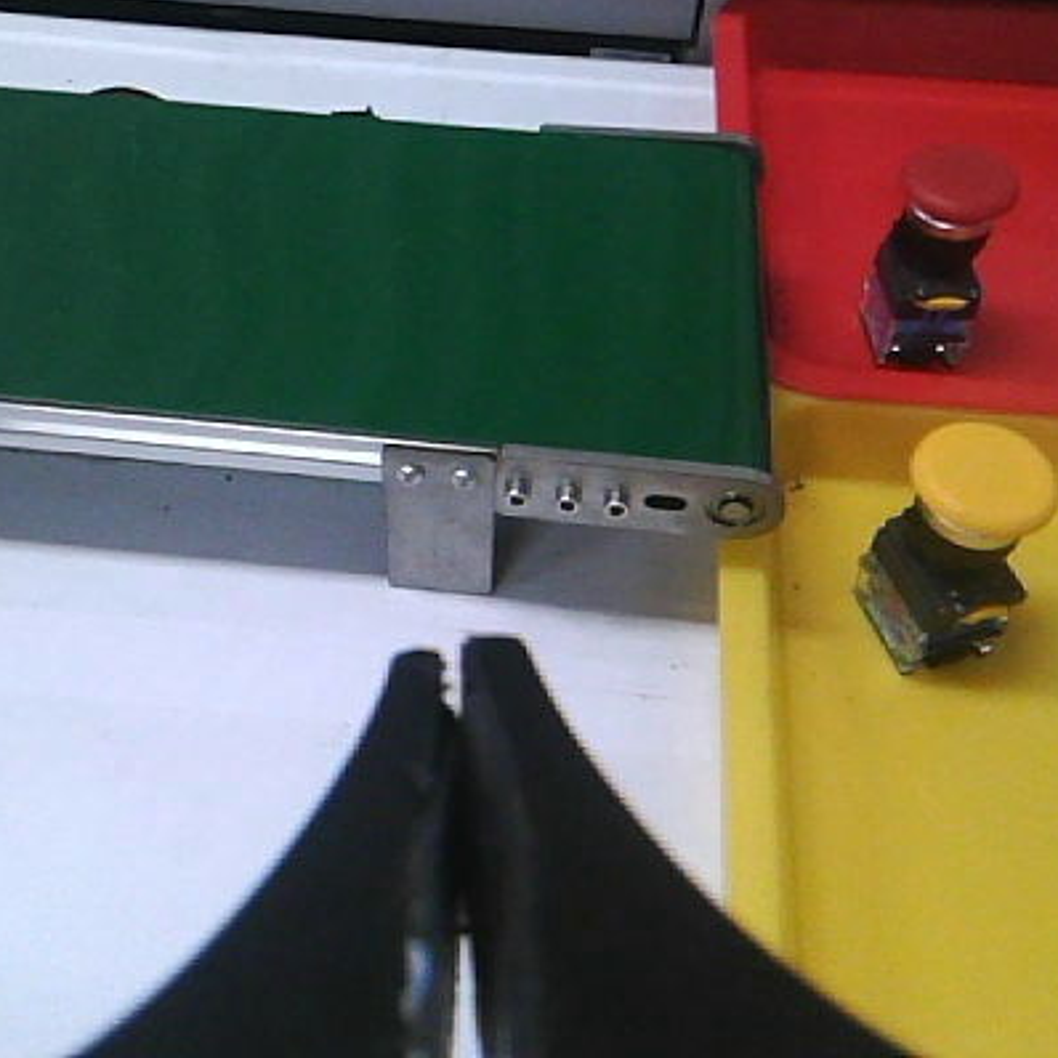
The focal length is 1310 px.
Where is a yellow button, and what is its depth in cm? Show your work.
Location: (982, 479)
Opposite edges: (955, 423), (1014, 542)
Apparent size = √((1014 - 955)² + (542 - 423)²) = 133 px
True size ≈ 3.7 cm
Depth = focal length × true size / apparent size = 1310 × 3.7 / 133 = 36.4 cm
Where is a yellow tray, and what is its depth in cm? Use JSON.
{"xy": [1030, 851], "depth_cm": 35.7}
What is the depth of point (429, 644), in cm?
40.5
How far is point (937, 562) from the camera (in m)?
0.368
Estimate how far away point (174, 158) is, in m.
0.456
